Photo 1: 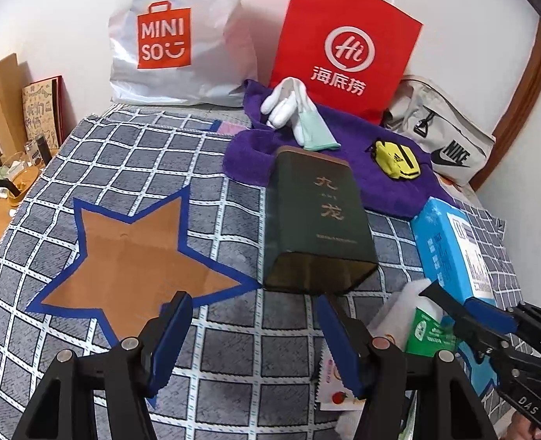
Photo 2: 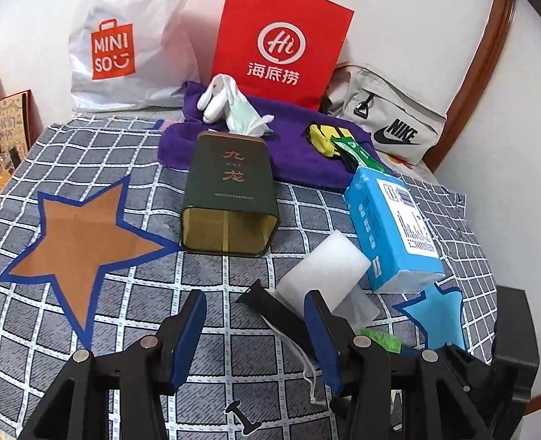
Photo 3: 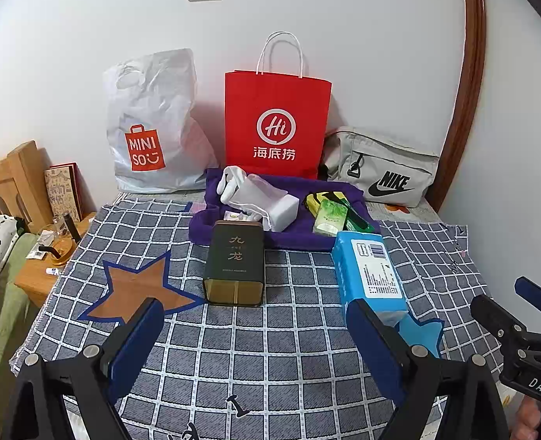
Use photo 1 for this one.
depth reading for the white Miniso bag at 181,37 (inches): 9
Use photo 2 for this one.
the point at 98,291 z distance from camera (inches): 6
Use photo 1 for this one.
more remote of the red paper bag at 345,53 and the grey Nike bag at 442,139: grey Nike bag
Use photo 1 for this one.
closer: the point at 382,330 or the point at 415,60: point at 382,330
